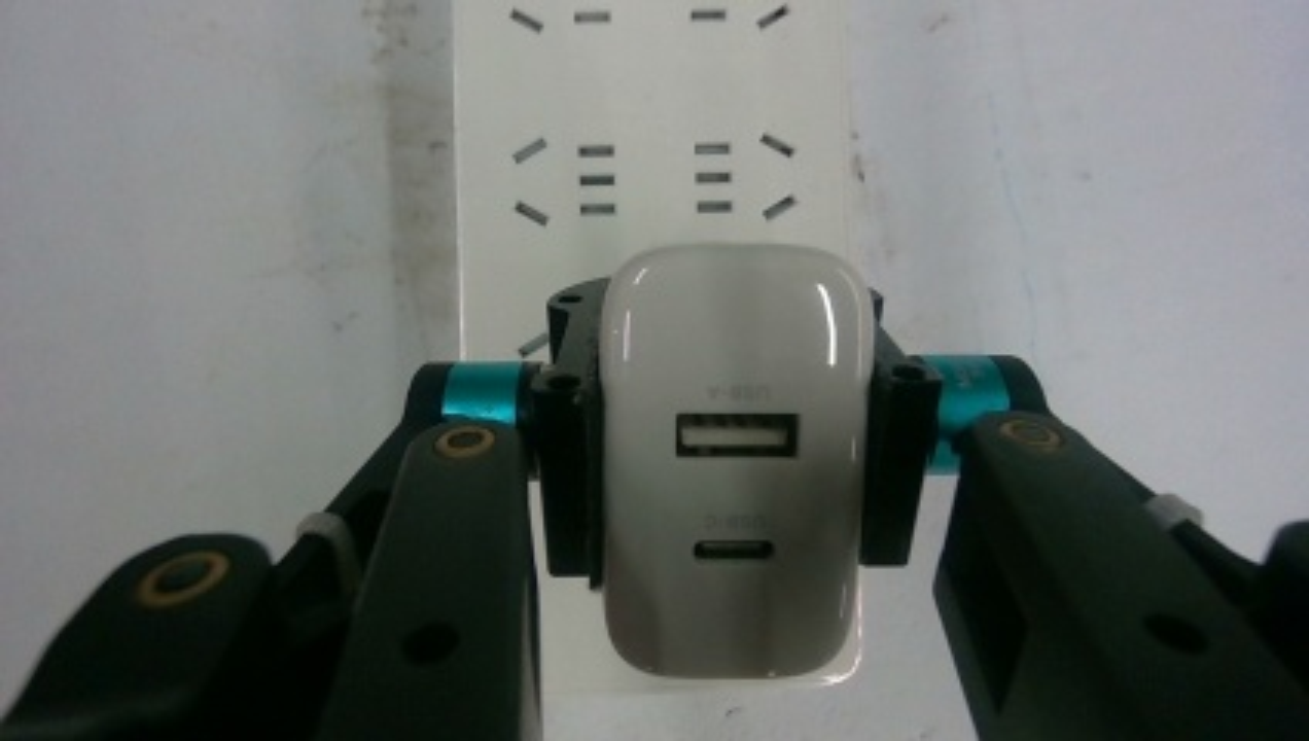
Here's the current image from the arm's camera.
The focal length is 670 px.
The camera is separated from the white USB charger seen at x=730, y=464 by 3.5 inches.
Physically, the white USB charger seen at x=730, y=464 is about 2.3 inches in length.
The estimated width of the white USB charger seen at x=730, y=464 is 1.3 inches.
